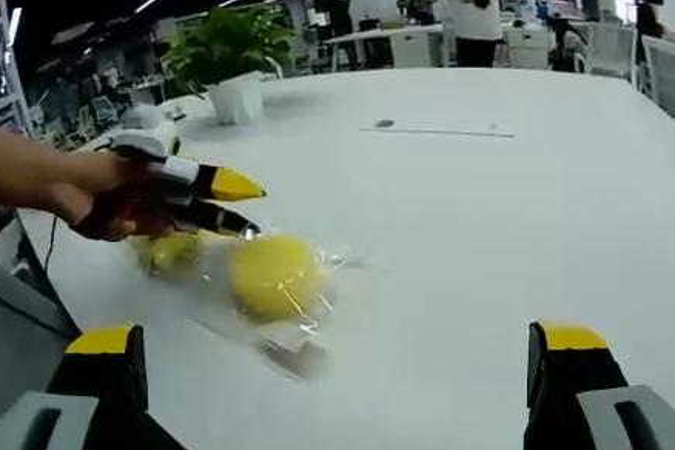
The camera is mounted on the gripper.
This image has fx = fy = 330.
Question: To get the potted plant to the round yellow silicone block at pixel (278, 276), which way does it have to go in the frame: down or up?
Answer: Down.

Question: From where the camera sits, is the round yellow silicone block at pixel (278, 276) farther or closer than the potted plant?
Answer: Closer.

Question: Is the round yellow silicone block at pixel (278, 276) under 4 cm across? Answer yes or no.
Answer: No.

